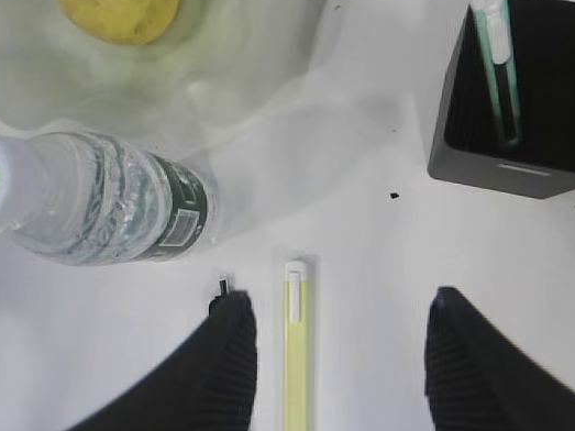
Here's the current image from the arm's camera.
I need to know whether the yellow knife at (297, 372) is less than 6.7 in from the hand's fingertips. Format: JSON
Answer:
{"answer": false}
